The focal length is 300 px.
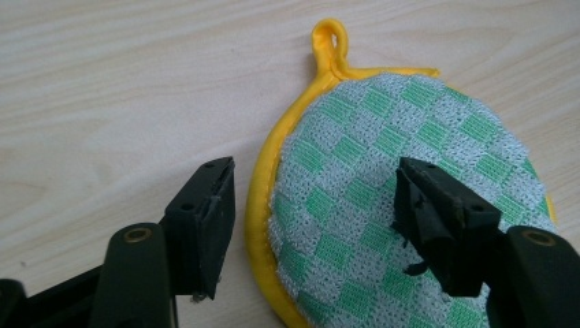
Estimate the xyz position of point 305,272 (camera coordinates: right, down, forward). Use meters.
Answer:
(0.005, 0.038, 0.103)

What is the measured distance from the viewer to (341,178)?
0.109 m

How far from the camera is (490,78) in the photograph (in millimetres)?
152

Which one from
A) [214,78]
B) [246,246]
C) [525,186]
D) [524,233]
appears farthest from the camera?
[214,78]

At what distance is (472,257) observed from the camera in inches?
2.57

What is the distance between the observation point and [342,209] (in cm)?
10.6

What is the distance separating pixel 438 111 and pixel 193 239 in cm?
9.5

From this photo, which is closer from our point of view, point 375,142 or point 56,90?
point 375,142

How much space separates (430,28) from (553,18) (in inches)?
2.80

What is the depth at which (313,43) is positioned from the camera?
0.141 m

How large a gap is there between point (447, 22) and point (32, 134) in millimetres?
212

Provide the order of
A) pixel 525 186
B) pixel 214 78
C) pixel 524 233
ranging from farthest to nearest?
pixel 214 78 → pixel 525 186 → pixel 524 233

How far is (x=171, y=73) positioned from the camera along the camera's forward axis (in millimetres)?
143

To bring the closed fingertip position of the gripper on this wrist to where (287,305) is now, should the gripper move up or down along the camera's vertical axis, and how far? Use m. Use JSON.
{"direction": "down", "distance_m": 0.046}

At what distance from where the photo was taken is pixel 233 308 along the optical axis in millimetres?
122

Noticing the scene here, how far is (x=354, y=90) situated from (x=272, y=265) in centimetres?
7.3

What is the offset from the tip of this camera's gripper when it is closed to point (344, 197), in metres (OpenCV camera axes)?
(0.010, 0.005, -0.007)

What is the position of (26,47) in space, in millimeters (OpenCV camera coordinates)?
(-126, -56, 141)

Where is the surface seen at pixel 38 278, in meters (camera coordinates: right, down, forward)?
(-0.103, 0.047, 0.120)

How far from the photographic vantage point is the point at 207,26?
14.9 centimetres

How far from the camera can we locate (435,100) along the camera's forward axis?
0.114m

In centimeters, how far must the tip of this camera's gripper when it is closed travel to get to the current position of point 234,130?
4.9

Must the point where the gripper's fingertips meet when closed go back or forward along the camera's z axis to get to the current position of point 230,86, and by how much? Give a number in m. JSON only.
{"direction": "forward", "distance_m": 0.029}

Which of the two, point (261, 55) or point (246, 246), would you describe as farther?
point (261, 55)

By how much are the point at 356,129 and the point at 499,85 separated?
10.4cm

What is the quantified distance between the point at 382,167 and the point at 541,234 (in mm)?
43

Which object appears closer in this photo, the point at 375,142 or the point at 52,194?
the point at 375,142
